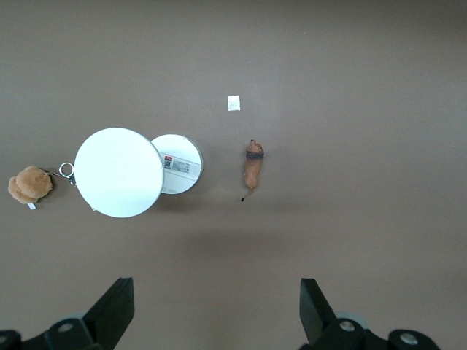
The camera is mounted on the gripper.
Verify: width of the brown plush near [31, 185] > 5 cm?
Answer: Yes
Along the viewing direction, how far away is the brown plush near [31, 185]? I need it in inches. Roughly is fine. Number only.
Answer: 22
